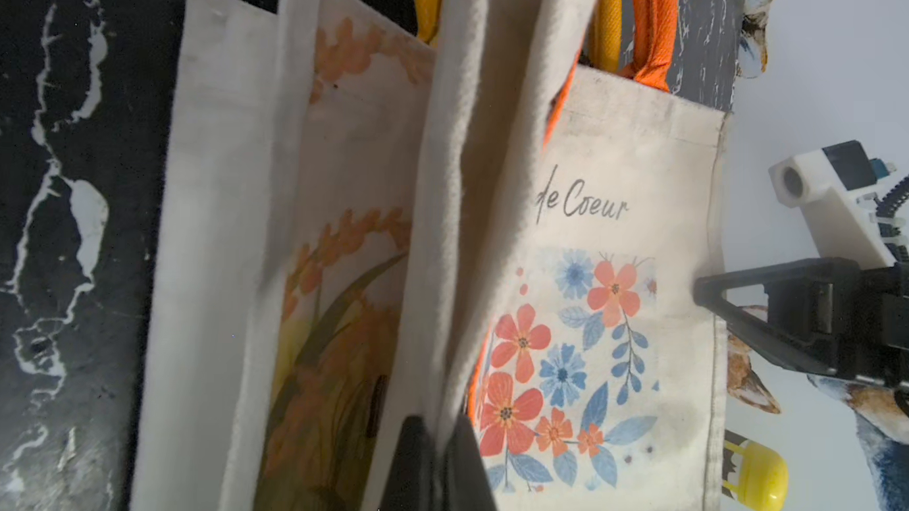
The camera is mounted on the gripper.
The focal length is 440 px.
How far must the arm move sideways so the gripper is aligned with the canvas bag @ (635, 141)? (Unit: m) A rough figure will do. Return JSON. Positive means right.
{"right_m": 0.12}
How far is the canvas bag @ (635, 141) from me, looking through this camera? (Unit: m) A rough figure will do. Return JSON.
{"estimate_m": 0.27}
